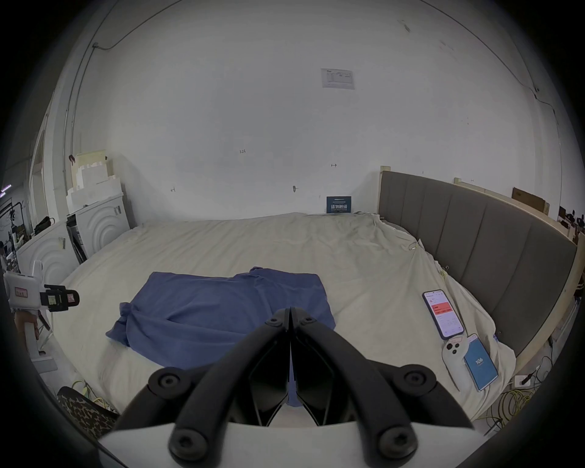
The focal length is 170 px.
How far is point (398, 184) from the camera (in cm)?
78.5
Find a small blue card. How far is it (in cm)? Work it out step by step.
Pixel: (336, 203)
Opposite edges: (326, 205), (351, 204)
Size in the image = sqrt((351 - 326)^2 + (205 - 204)^2) = 25 px
Physical size ≈ 17.7 cm
Distance = focal length * physical size / size in the image = 170 * 17.7 / 25 = 120.4 cm
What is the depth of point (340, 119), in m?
0.95
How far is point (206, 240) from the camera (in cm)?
82.9
